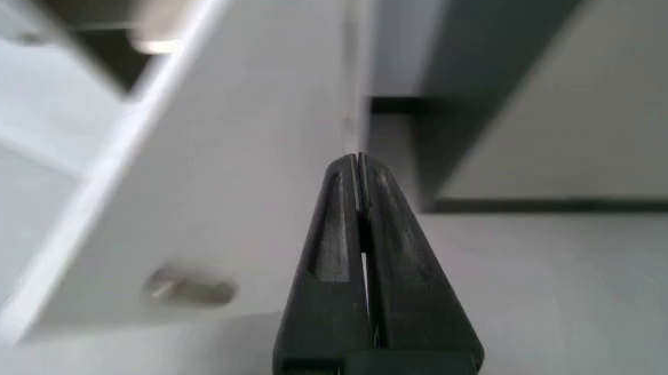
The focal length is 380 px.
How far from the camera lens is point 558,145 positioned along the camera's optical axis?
1.835 ft

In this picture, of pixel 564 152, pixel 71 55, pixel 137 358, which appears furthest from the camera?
pixel 137 358

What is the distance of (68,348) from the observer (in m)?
0.952

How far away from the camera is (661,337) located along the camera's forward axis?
3.002ft

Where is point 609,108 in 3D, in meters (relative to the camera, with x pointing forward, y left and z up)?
(0.461, -0.337, 0.097)

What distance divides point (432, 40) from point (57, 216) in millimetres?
1071

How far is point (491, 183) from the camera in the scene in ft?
2.334

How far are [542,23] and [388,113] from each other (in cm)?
72.0

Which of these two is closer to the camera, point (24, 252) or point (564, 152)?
point (564, 152)

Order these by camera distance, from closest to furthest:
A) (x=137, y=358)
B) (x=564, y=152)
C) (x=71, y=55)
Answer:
(x=71, y=55), (x=564, y=152), (x=137, y=358)

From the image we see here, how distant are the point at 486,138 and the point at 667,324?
826 millimetres

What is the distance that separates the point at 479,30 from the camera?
522 millimetres

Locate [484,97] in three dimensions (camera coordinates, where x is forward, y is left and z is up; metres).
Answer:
(0.501, -0.200, 0.120)

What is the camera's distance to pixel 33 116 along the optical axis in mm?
499

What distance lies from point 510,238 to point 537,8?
734mm

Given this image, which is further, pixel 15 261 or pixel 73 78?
pixel 15 261

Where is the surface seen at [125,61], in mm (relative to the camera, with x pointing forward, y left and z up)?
(459, 257, 156)

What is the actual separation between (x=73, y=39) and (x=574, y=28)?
1.553 feet

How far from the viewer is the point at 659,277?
947 millimetres

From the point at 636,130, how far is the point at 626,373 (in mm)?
694

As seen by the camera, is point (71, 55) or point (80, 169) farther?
point (80, 169)

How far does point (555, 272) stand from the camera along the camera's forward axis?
37.66 inches

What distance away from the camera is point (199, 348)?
37.33 inches
